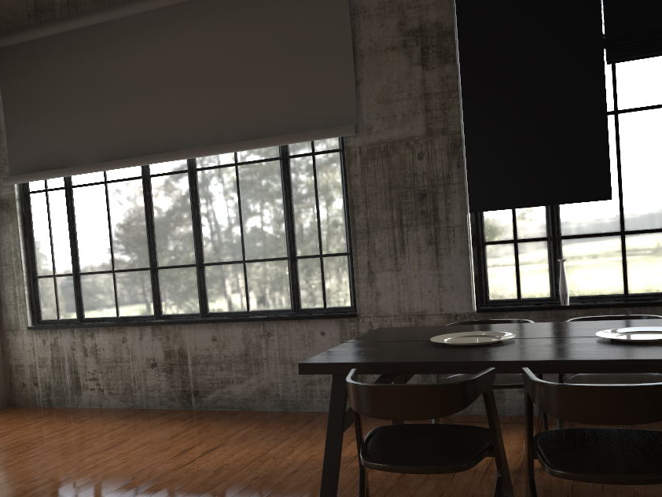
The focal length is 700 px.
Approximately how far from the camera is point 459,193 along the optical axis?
6511 millimetres

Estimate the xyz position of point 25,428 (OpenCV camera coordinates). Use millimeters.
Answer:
(-3256, 1921, 7245)

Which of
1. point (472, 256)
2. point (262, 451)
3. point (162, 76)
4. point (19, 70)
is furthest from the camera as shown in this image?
point (19, 70)

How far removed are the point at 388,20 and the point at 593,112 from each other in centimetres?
206

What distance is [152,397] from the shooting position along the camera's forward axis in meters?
7.80

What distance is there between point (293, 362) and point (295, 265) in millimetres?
1010

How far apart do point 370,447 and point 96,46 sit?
19.9ft

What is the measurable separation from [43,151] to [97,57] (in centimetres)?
130

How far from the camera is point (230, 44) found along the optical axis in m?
7.27

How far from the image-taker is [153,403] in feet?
25.6

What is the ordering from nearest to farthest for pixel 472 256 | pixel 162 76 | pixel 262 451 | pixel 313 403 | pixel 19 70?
pixel 262 451, pixel 472 256, pixel 313 403, pixel 162 76, pixel 19 70

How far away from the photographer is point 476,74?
646 centimetres

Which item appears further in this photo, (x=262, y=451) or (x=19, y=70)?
(x=19, y=70)

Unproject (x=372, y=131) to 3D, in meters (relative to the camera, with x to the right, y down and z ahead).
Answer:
(0.40, -1.12, 6.79)

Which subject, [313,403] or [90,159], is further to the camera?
[90,159]

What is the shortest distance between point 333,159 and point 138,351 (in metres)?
3.14

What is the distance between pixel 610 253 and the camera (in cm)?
616

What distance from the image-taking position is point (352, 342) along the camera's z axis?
4.78 m

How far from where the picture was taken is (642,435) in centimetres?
348

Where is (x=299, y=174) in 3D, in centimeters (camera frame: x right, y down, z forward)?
(-32, -76, 719)

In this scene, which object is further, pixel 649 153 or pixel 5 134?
pixel 5 134

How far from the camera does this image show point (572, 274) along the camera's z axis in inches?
247

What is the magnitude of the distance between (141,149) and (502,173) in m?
3.89
